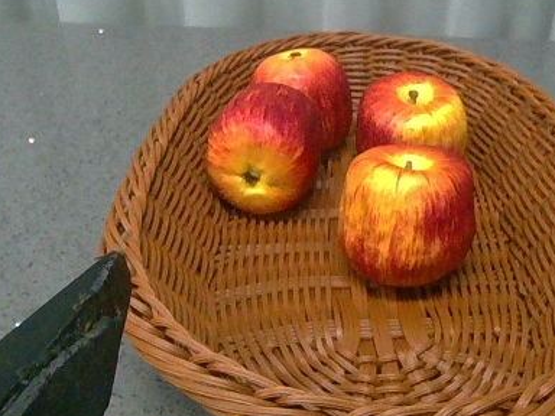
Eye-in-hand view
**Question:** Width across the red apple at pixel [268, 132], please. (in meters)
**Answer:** The physical width of the red apple at pixel [268, 132] comes out to 0.064 meters.

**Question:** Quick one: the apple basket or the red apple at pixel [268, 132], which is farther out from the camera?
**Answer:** When the red apple at pixel [268, 132] and the apple basket are compared by camera distance, the farther is the red apple.

